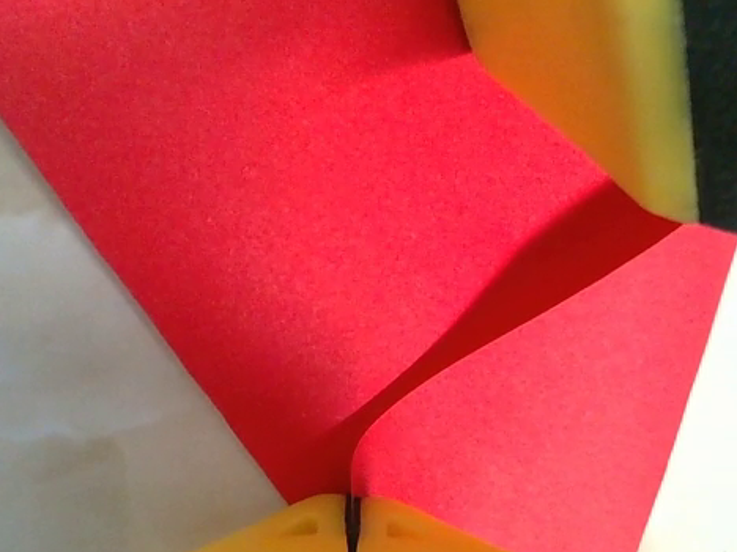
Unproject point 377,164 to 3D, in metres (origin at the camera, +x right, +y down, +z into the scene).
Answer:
(0.001, -0.015, 0.084)

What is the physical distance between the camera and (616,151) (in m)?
0.059

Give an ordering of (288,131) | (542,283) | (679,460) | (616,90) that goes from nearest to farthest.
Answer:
(616,90) < (288,131) < (542,283) < (679,460)

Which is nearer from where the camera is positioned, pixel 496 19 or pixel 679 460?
pixel 496 19

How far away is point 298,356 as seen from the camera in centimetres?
8.5

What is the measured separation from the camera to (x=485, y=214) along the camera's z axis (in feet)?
0.300

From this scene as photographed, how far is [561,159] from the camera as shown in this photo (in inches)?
3.74

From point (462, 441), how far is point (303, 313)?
0.035m

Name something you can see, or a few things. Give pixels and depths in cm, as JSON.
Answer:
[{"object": "paper", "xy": [251, 158], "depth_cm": 7.7}]

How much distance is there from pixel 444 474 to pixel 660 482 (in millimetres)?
49

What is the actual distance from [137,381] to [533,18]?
0.062 m

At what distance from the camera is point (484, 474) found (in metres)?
0.101

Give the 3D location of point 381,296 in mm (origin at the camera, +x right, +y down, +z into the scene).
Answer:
(2, 3, 88)

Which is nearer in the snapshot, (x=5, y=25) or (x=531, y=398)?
(x=5, y=25)

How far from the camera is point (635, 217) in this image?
10.3 centimetres

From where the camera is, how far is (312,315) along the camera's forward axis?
84 millimetres

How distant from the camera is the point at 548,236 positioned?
9.7cm

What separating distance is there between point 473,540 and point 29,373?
5.8 cm
